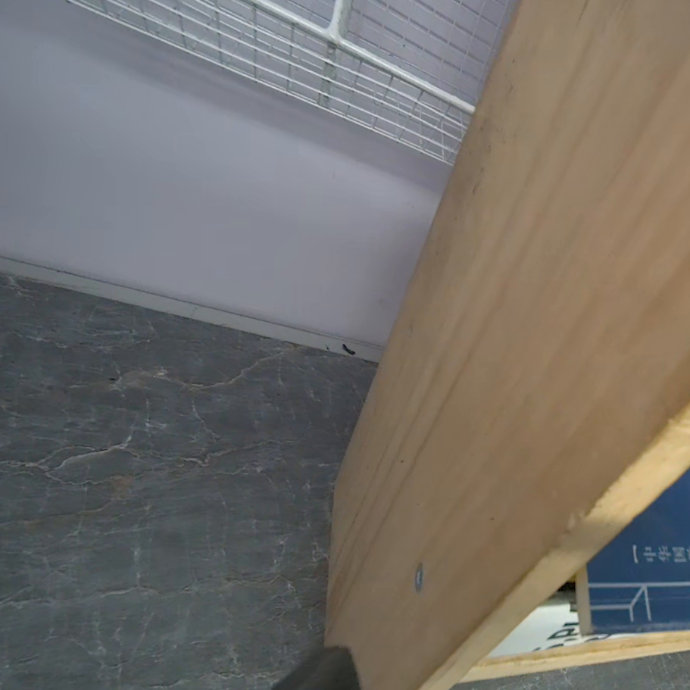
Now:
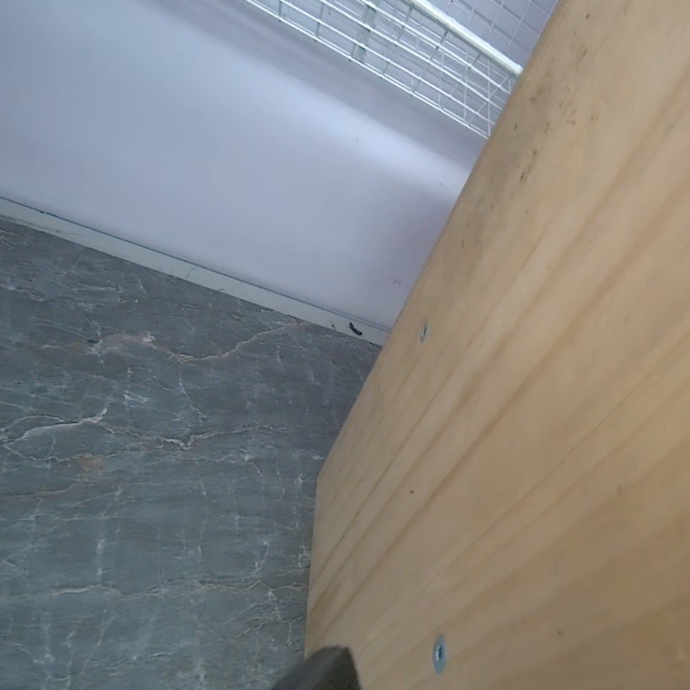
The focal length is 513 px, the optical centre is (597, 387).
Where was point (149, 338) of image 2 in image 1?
[163, 372]
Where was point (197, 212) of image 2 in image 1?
[196, 256]
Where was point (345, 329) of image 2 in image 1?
[338, 349]
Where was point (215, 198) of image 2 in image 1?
[211, 241]
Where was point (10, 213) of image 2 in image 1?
[32, 274]
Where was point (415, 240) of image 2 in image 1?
[395, 261]
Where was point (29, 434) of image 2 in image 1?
[67, 462]
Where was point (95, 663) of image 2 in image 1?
[142, 653]
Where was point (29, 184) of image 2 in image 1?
[46, 247]
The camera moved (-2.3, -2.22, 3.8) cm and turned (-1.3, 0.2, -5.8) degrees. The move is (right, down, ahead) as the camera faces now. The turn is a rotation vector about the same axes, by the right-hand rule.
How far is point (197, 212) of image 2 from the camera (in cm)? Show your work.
In image 1: (196, 256)
Lens distortion: small, but non-square pixels can throw off triangulation
Depth by eye ~ 39.0 cm
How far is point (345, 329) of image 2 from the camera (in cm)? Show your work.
In image 1: (338, 349)
Lens distortion: small
Without the rotation = (338, 349) rotated by (1.3, -0.2, 5.8) degrees = (341, 311)
Disparity in y = 311 - 329 = -18 px
Pixels from centre = 311 - 387 = -76 px
Depth = (focal length * move down - pixels from centre * move ahead) / disparity = (513 * (-2.22) - (-76) * 3.8) / (-18) = (-1138.86 - (-288.8)) / (-18) = -850.06 / (-18) = 47.2 cm
